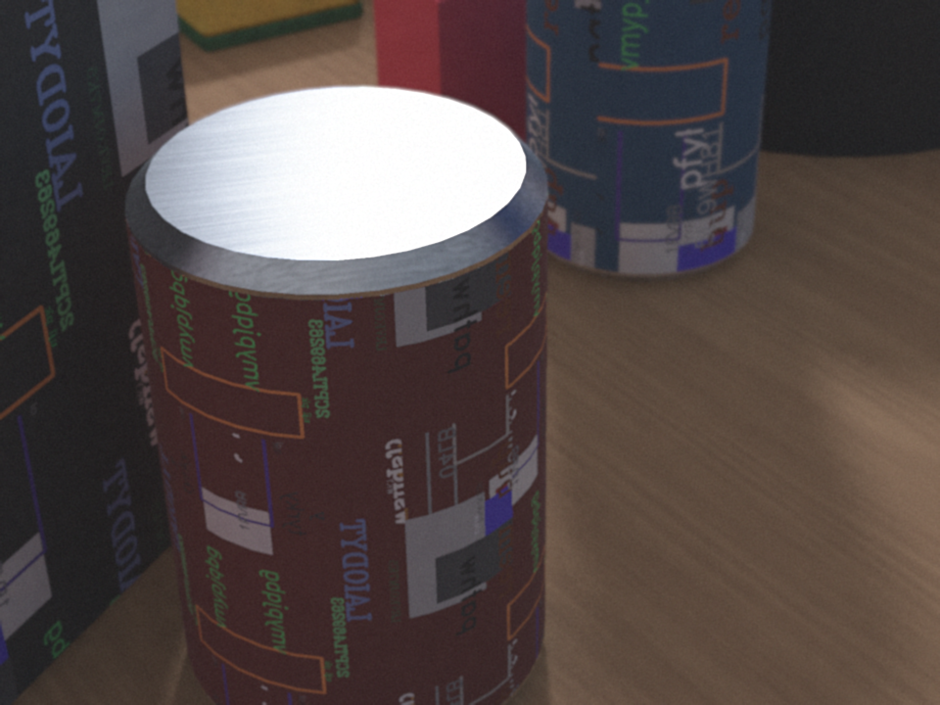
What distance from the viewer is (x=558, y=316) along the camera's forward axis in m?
0.466

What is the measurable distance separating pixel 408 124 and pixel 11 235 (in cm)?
7.5

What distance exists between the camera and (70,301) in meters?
0.331

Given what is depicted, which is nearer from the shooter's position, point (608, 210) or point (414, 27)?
point (608, 210)

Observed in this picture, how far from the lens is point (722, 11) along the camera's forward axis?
0.438 metres

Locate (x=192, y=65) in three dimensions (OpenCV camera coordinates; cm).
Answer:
(-9.9, -10.3, 61.5)

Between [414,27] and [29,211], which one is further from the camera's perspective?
[414,27]

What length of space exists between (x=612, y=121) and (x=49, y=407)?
0.183 metres

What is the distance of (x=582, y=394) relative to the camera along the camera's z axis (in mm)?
435

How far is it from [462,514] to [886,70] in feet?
0.928

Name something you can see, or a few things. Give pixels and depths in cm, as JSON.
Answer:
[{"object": "can", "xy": [350, 396], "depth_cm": 28.2}]

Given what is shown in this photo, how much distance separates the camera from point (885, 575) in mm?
374

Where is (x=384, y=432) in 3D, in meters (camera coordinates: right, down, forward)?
(-0.014, 0.013, 0.287)

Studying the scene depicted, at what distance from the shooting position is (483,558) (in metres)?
0.312

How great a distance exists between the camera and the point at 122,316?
34.8 centimetres

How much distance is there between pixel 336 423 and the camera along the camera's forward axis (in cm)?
28.5

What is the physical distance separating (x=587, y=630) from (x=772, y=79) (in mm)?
235

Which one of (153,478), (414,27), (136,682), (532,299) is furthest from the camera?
(414,27)
